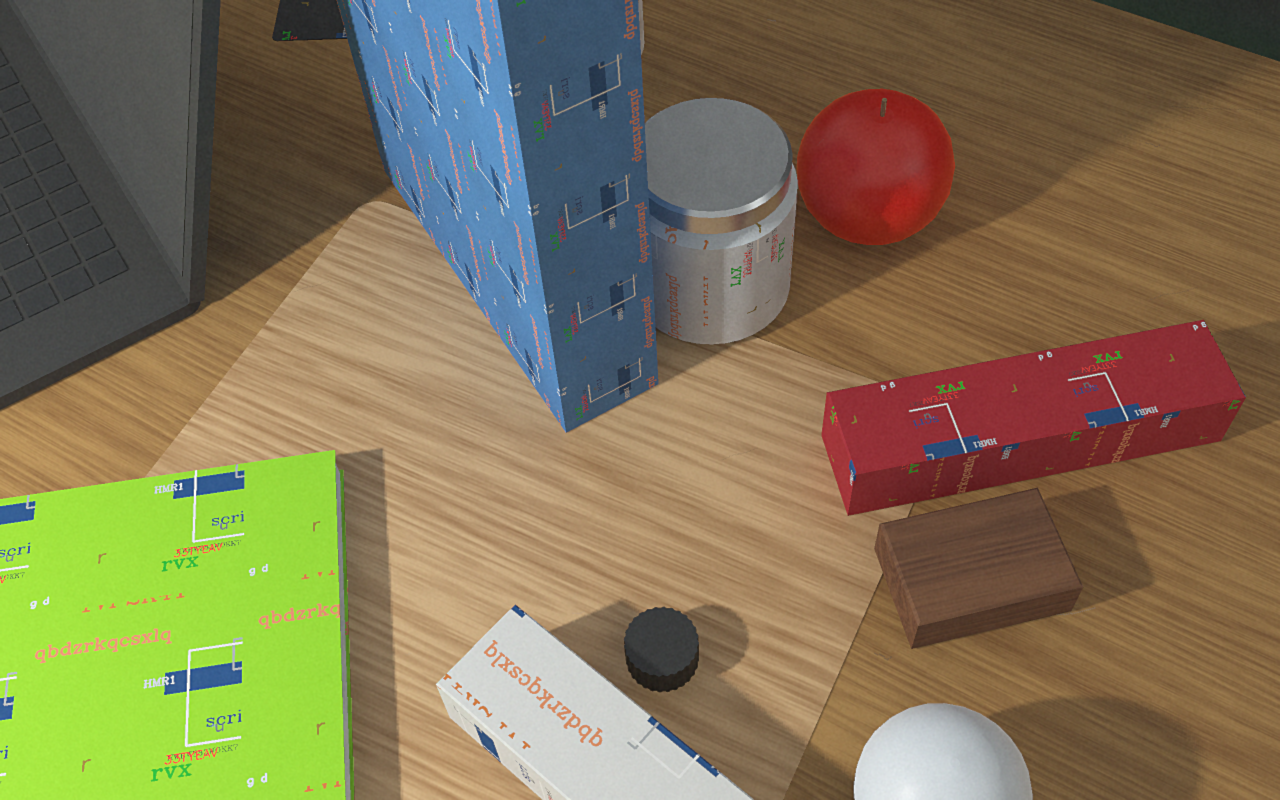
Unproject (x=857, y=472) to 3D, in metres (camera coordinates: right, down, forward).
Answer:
(0.095, 0.032, 0.606)

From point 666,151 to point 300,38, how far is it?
311 mm

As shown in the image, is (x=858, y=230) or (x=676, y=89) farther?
(x=676, y=89)

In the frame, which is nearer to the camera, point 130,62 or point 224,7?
point 130,62

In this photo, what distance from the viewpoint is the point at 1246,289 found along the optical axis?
0.701 meters

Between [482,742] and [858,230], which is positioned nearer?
[482,742]

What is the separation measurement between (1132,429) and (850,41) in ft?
1.014

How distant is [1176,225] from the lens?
726 millimetres

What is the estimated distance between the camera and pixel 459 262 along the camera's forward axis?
2.309 ft

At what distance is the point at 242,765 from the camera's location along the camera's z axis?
1.851ft

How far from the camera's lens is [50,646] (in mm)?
597

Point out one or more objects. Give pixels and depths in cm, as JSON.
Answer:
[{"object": "block", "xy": [976, 567], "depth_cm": 59.2}, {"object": "box", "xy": [1028, 416], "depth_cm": 61.8}]

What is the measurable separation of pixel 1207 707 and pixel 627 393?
292 millimetres

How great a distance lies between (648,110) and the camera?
31.06 inches

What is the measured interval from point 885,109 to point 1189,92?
219 millimetres

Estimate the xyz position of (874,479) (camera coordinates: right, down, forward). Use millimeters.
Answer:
(104, 35, 613)

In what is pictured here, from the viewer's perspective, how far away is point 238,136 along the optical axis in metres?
0.791

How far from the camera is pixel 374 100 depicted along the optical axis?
703 millimetres
